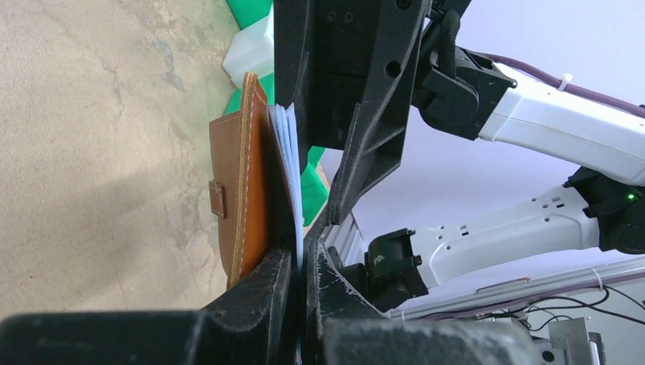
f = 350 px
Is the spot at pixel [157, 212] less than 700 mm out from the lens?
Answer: Yes
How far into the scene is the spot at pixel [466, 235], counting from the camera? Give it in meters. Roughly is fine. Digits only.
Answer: 0.42
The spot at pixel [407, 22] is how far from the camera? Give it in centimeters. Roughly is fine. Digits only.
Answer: 17
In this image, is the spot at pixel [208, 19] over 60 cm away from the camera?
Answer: No
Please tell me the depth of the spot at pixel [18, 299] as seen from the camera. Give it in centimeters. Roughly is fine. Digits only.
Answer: 17
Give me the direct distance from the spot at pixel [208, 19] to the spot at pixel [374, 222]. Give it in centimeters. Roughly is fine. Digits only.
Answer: 52
